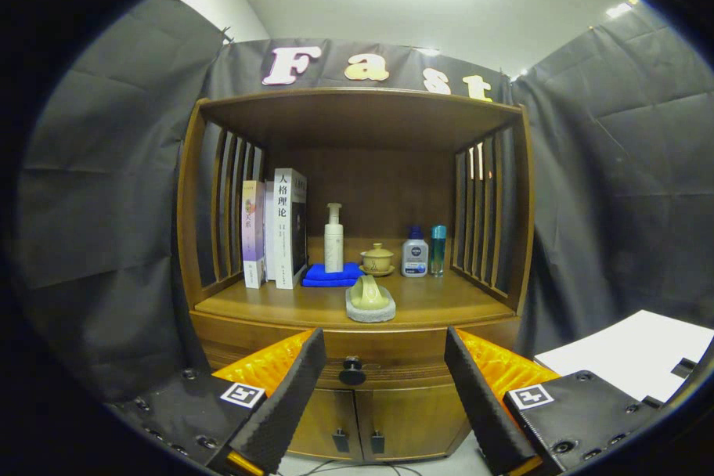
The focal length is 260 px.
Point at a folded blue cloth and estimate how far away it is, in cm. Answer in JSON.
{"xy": [330, 275], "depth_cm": 51.6}
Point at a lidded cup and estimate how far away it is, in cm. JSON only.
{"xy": [377, 258], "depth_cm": 58.8}
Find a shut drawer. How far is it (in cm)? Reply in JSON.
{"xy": [387, 358], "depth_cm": 33.1}
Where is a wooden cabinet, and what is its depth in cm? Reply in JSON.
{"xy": [355, 342], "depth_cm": 32.4}
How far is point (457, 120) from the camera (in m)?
0.42
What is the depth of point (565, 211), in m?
0.91
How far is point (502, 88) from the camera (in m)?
1.15
